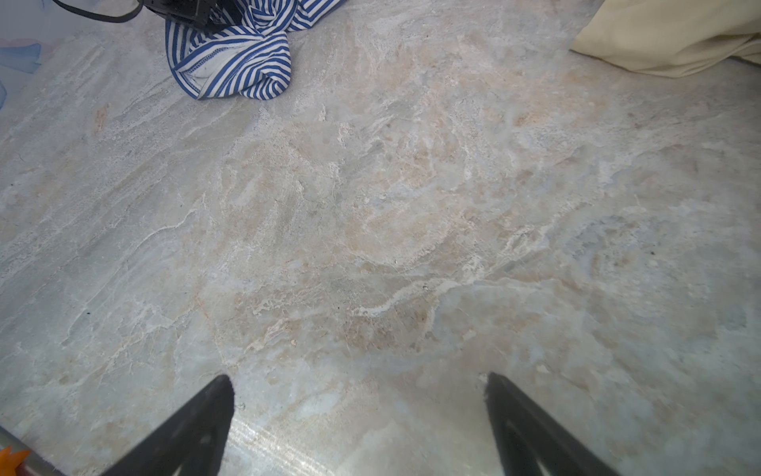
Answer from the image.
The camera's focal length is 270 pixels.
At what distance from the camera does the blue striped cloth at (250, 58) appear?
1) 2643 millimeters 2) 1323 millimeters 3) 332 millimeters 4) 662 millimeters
3) 332 millimeters
